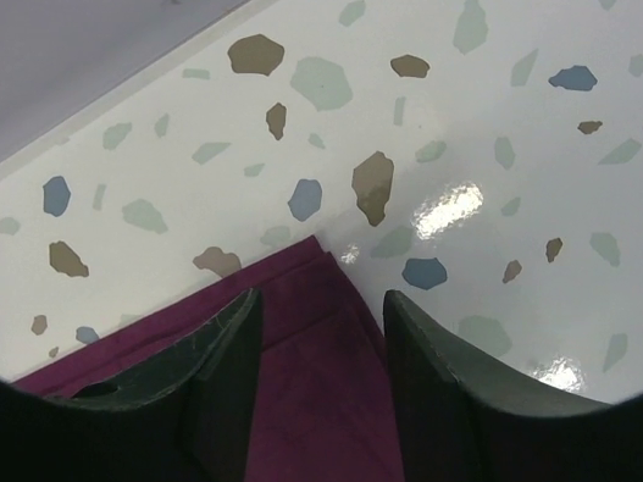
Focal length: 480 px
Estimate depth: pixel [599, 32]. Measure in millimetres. 167 millimetres
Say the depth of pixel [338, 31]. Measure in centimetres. 17.7 centimetres
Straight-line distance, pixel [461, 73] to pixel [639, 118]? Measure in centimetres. 6.4 centimetres
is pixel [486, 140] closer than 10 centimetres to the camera no
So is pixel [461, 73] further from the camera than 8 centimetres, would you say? yes
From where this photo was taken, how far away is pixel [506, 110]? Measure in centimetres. 17.1 centimetres
